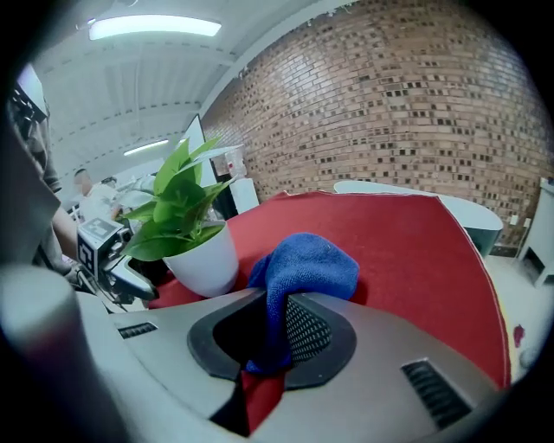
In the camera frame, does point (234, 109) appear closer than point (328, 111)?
No

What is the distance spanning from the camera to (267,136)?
1708mm

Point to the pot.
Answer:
(207, 260)

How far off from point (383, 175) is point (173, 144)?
6.363 meters

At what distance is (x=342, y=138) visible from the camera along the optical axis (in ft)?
3.709

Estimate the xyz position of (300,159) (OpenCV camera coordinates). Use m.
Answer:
(0.346, -0.789, 1.552)

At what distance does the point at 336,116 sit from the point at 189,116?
433.0cm

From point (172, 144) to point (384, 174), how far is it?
20.938 ft

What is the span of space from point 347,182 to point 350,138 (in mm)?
495

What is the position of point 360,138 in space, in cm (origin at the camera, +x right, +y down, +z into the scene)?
(84.9, -81.9, 101.5)

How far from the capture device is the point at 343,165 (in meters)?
1.254

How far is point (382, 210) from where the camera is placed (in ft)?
0.850

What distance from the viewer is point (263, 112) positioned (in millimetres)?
1560

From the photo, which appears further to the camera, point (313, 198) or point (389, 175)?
point (389, 175)

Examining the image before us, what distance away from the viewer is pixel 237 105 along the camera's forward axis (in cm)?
178.7

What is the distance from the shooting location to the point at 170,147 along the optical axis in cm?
408.2

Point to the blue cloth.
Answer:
[305,269]

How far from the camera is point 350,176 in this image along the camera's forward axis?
1.259 m

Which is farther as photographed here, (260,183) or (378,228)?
(260,183)
